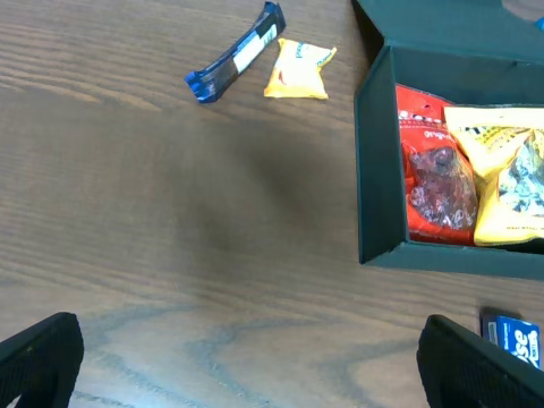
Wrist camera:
is the robot hand on the right or left of the yellow bag at pixel (296, 83) in this shot? Answer in JSON.
=> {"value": "left"}
Taking the dark blue snack packet at pixel (207, 81) as the starting point, is the red bag at pixel (442, 204) up or down in the frame? Answer in JSON.
=> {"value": "down"}
in this photo, which way does the yellow bag at pixel (296, 83) have to slide to end up at the dark blue snack packet at pixel (207, 81): right or left? Answer in JSON.
=> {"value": "left"}
Left or right: which lateral move takes the gripper toward the red bag at pixel (442, 204)? Answer in JSON.
=> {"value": "right"}
Considering only the image's vertical axis, to reach the red bag at pixel (442, 204), which way does the yellow bag at pixel (296, 83) need to move? Answer in JSON.
=> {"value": "down"}
